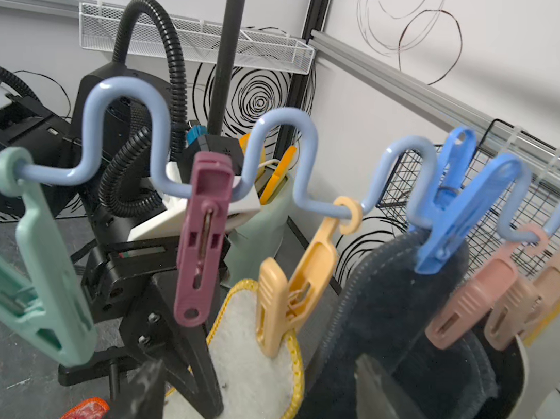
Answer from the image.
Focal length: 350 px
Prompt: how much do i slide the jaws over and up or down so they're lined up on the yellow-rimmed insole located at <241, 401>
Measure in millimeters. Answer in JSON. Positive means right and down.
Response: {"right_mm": -11, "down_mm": 88}

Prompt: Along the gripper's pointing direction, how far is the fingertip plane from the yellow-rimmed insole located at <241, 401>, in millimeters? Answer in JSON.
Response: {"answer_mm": 47}

